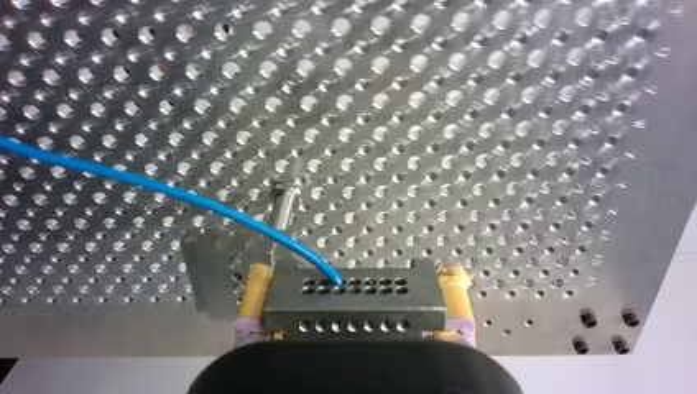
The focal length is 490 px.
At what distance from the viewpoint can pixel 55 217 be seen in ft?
1.075

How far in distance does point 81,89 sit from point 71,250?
0.124 metres

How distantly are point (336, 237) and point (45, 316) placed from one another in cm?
24.1

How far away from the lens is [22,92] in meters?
0.277

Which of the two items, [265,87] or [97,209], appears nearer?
[265,87]

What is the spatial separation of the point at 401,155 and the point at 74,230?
0.224 meters

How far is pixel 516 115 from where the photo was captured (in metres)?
0.274

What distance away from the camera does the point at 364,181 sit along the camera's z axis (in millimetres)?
304

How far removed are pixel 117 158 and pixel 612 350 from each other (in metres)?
0.377

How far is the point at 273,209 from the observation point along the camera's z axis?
291 mm

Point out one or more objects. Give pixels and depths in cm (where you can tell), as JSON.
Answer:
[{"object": "perforated metal bench", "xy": [510, 148], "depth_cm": 28.6}, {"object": "thin blue cable", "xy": [163, 191]}]

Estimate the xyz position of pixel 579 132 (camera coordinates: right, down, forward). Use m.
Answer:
(0.128, -0.044, 0.278)

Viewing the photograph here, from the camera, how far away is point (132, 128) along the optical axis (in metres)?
0.288

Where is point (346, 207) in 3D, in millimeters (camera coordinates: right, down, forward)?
(-3, -2, 314)

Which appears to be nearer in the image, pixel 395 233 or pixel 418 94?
pixel 418 94

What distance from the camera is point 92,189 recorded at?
313mm

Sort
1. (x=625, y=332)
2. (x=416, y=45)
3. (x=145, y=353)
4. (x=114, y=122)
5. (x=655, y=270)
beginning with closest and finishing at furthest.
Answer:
(x=416, y=45) < (x=114, y=122) < (x=655, y=270) < (x=625, y=332) < (x=145, y=353)

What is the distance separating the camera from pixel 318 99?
0.896ft
